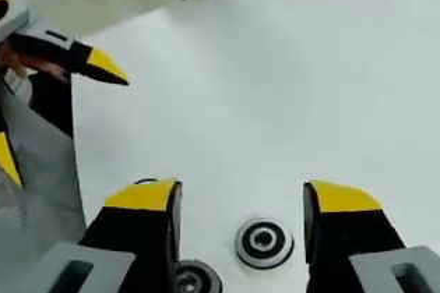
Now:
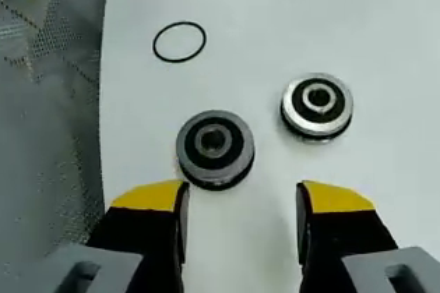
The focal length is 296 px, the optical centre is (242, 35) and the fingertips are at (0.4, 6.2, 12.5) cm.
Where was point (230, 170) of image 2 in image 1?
out of view
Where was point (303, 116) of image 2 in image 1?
[254, 256]
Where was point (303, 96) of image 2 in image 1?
[251, 242]
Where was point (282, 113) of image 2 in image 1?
[239, 254]
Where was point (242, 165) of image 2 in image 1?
out of view
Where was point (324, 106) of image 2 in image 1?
[269, 245]
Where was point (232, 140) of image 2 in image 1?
[202, 282]
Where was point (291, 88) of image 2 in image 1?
[242, 235]
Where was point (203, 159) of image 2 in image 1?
out of view
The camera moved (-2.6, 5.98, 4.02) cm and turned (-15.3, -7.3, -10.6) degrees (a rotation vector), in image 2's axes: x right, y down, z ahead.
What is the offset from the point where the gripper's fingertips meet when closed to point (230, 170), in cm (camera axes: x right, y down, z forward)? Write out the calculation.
In image 1: out of view, so can't triangulate
Depth by eye ≈ 13.5 cm
Right of the camera ≈ -0.6 cm
Down from the camera ≈ 6.7 cm
From the fingertips = (right, down, depth) - fingertips = (-0.6, 6.7, 13.5) - (0.4, 6.2, 12.5) = (-1.0, 0.5, 1.0) cm
Between the fingers? maybe
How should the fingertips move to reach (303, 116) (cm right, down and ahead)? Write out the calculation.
In image 1: (254, 256)
Lens distortion: too large to triangulate
Depth by eye ≈ 15.5 cm
Right of the camera ≈ 3.3 cm
Down from the camera ≈ 4.4 cm
From the fingertips = (right, down, depth) - fingertips = (3.3, 4.4, 15.5) - (0.4, 6.2, 12.5) = (2.9, -1.8, 3.0) cm
Between the fingers? no
